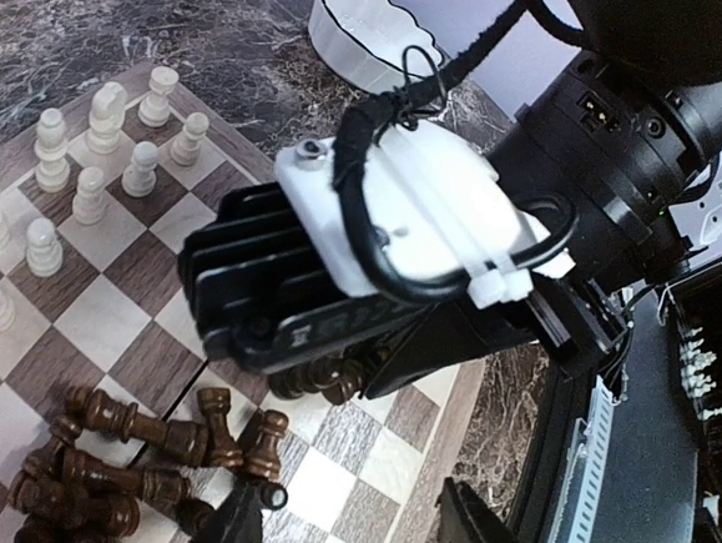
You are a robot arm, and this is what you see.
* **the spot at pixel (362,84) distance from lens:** 13.7 in.
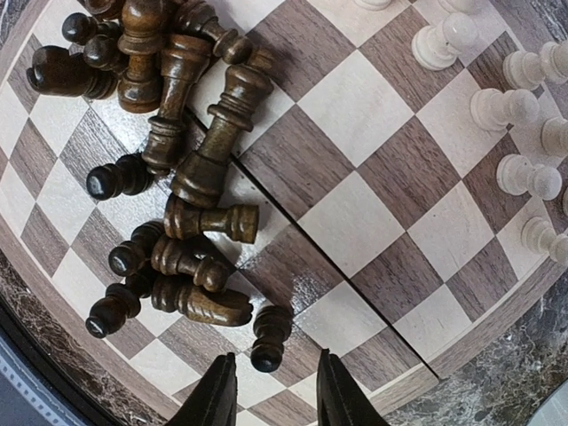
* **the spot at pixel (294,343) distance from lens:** 4.9 in.
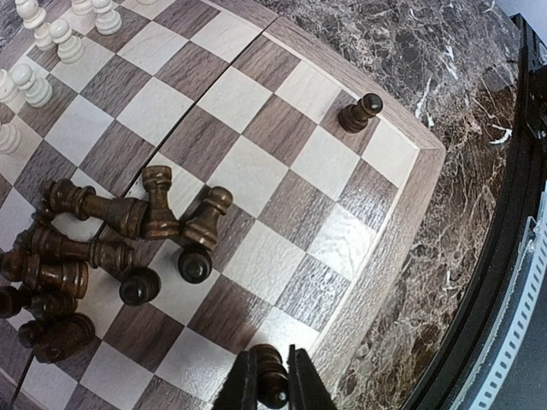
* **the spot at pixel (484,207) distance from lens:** 8.1 in.
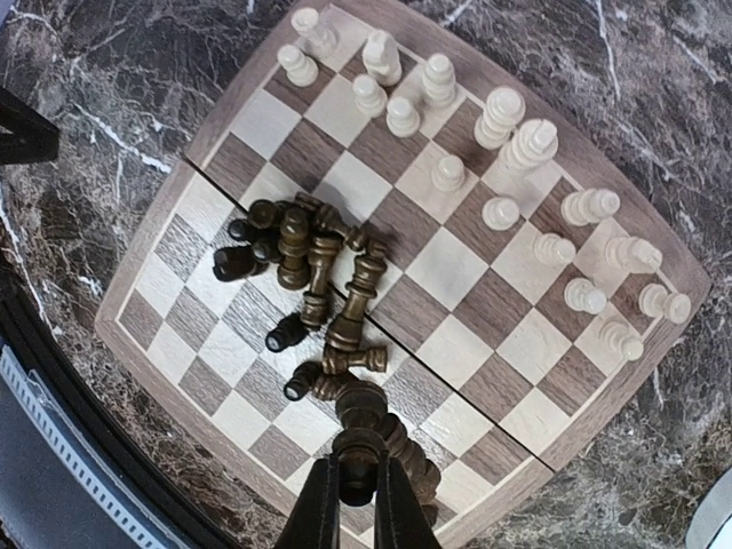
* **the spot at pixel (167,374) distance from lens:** 9.0 in.
